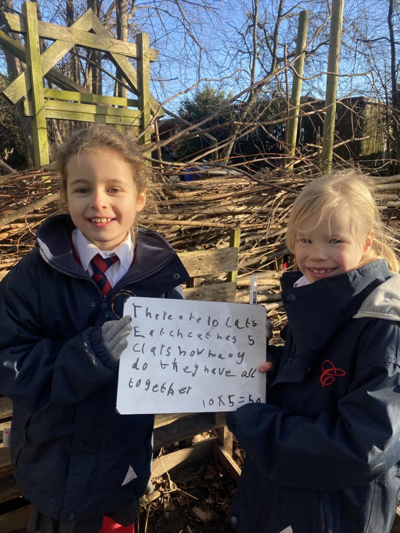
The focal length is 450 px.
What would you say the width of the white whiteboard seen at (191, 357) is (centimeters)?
roughly 30.3 centimeters
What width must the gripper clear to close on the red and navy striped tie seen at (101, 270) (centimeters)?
roughly 5.8 centimeters
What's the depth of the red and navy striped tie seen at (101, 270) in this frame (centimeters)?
roughly 98.6 centimeters
